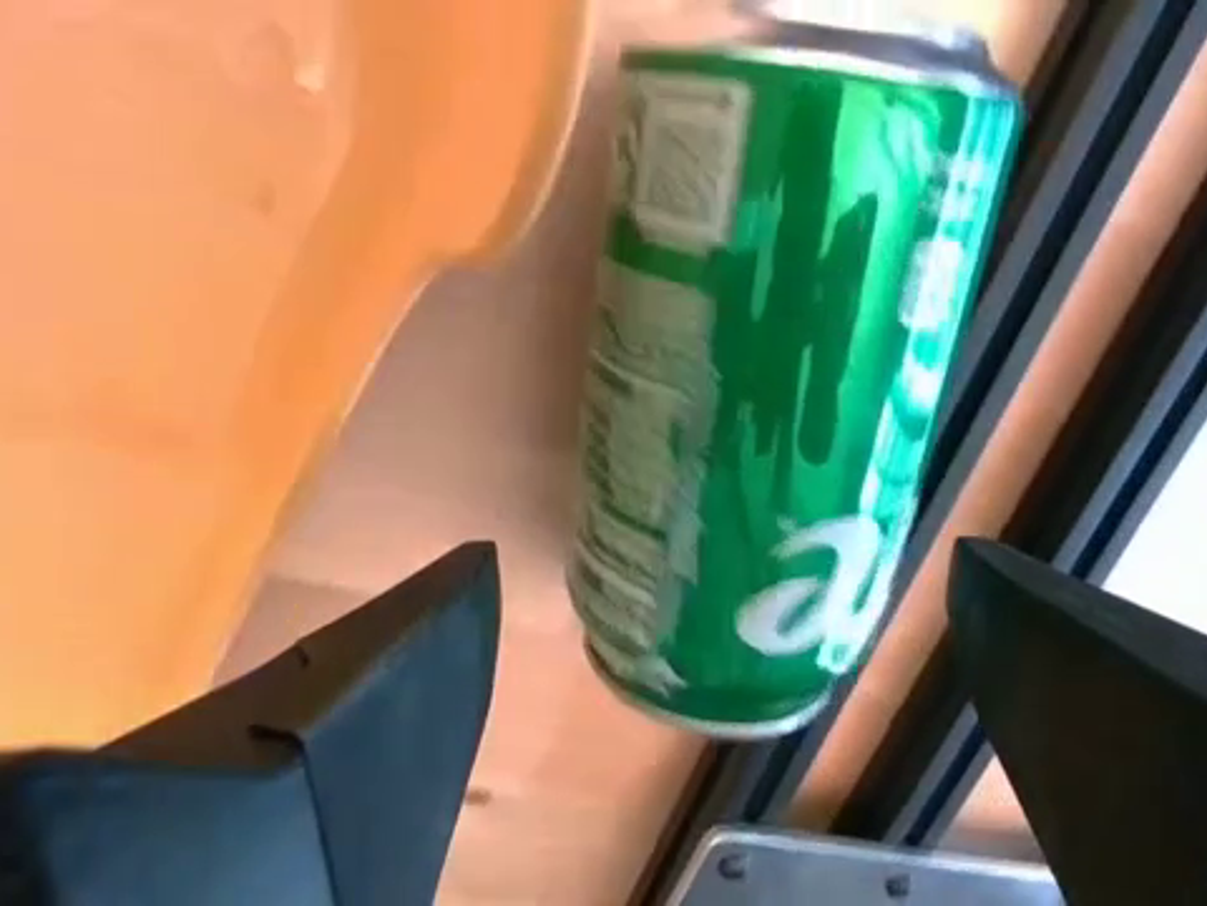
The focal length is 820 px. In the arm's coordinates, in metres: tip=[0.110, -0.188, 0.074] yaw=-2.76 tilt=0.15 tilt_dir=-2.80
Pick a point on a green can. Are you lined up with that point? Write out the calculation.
Green can: pixel (780, 378)
Where the gripper would land: (707, 537)
Error right in the image ≈ 0.010 m
Error up in the image ≈ 0.025 m
Image right, in the arm's axes = (cos(yaw), sin(yaw)) = (cos(-2.76), sin(-2.76)) = (-0.928, -0.372)
Image up, in the arm's axes = (-sin(yaw), cos(yaw)) = (0.372, -0.928)
Move = error right × image right + error up × image up = 0.010 × (-0.928, -0.372) + 0.025 × (0.372, -0.928) = (0.000, -0.027) m
Goal = tip + move = (0.110, -0.188) + (0.000, -0.027) = (0.110, -0.215) m
Distance to move = √(0.000² + (-0.027)²) = 0.027 m
Lined up (within 0.02 m)? 0.027 ≥ 0.02, so no
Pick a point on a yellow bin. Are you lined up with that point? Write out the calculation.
Yellow bin: pixel (157, 278)
Where the gripper would land: (707, 537)
Error right in the image ≈ -0.092 m
Error up in the image ≈ 0.033 m
Image right, in the arm's axes = (cos(yaw), sin(yaw)) = (cos(-2.76), sin(-2.76)) = (-0.928, -0.372)
Image up, in the arm's axes = (-sin(yaw), cos(yaw)) = (0.372, -0.928)
Move = error right × image right + error up × image up = -0.092 × (-0.928, -0.372) + 0.033 × (0.372, -0.928) = (0.098, 0.004) m
Goal = tip + move = (0.110, -0.188) + (0.098, 0.004) = (0.208, -0.184) m
Distance to move = √(0.098² + 0.004²) = 0.098 m
Lined up (within 0.02 m)? 0.098 ≥ 0.02, so no
